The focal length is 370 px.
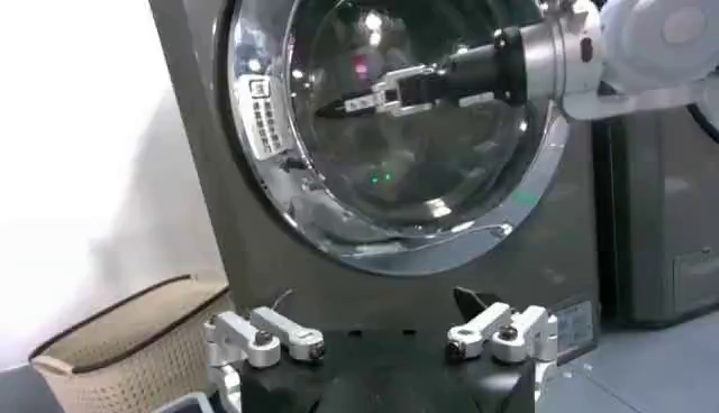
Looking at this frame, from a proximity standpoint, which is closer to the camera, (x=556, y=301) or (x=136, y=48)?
(x=556, y=301)

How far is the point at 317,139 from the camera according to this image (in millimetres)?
525

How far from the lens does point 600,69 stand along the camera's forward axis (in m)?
0.284

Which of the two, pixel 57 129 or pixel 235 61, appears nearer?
pixel 235 61

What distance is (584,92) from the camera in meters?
0.299

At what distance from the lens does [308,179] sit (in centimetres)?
51.7

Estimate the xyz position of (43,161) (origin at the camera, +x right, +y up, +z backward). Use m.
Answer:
(-0.977, 0.143, -1.144)

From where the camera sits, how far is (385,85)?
330mm

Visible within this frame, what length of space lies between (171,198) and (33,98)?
0.481 meters

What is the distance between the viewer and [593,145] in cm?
70.2

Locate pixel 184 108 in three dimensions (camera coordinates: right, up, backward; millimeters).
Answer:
(-233, 134, -500)

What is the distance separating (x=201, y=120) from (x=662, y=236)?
814mm

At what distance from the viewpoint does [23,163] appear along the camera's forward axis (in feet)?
3.706

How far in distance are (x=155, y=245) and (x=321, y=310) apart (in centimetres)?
95.3

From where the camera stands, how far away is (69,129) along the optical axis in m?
1.157

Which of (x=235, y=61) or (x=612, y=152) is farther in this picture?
(x=612, y=152)

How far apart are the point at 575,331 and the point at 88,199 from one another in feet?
4.633

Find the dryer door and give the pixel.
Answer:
(393, 135)
